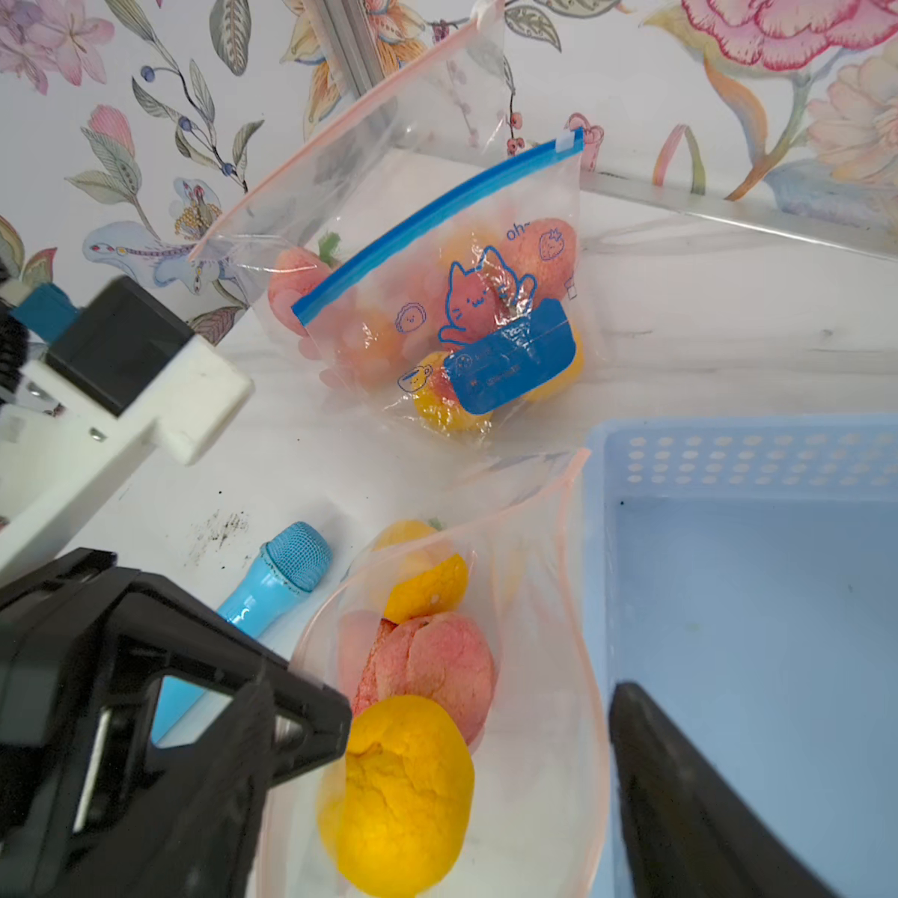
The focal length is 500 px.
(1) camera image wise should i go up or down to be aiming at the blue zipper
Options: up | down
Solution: up
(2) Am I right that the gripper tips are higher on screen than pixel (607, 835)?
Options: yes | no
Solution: yes
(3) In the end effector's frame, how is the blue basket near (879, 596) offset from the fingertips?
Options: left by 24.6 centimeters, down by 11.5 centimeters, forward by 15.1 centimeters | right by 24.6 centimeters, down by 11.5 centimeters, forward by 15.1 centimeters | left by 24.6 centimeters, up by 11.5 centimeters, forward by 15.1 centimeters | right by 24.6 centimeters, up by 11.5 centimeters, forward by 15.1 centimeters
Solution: right by 24.6 centimeters, down by 11.5 centimeters, forward by 15.1 centimeters
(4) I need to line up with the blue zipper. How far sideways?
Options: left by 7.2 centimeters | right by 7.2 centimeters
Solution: right by 7.2 centimeters
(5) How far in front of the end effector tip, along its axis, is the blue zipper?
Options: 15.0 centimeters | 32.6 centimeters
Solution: 32.6 centimeters
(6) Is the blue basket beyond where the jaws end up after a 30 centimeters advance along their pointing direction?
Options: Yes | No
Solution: No
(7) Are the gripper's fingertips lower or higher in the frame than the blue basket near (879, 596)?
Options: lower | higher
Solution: lower
